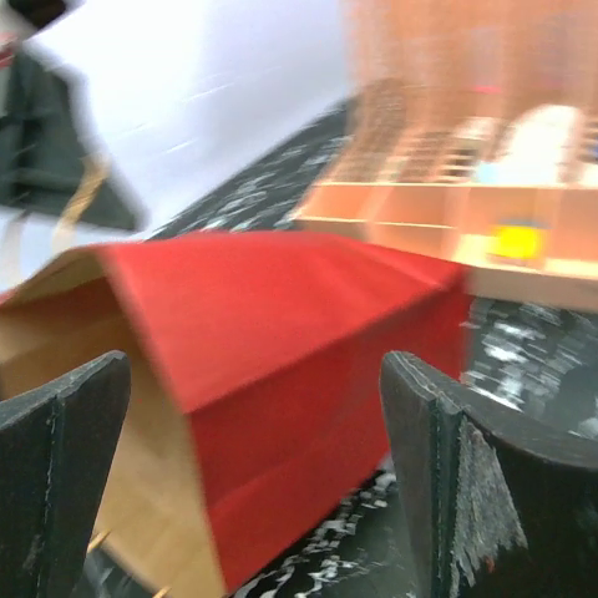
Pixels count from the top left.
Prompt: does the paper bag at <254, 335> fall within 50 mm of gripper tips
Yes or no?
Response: no

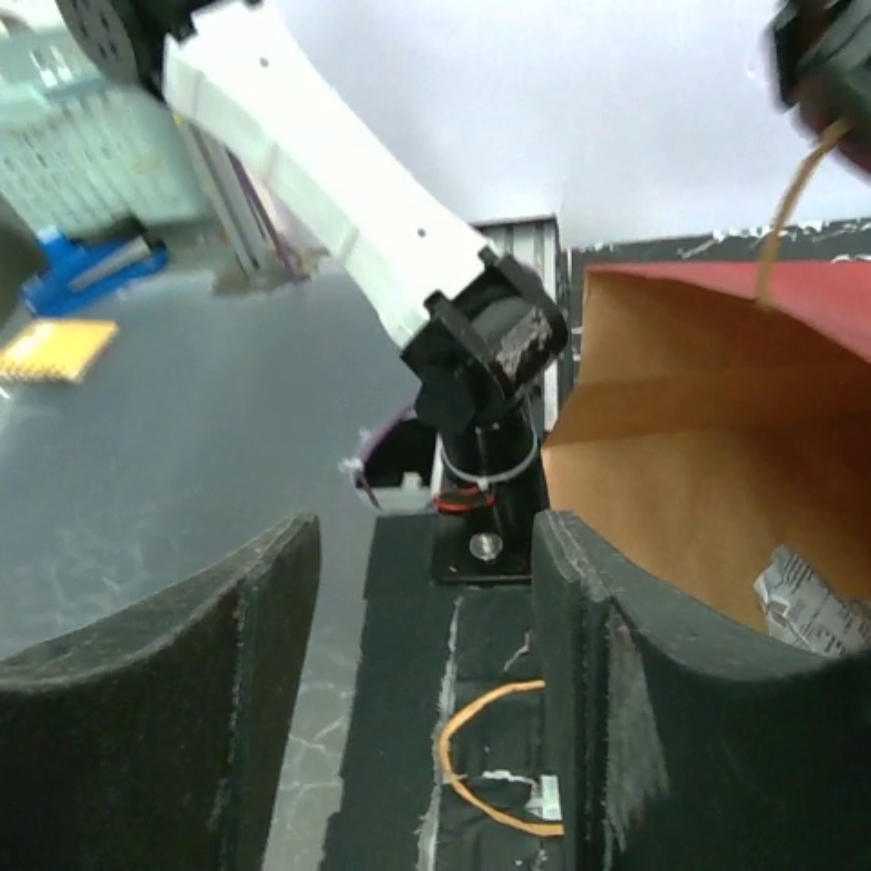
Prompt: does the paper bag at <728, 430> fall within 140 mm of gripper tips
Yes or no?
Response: no

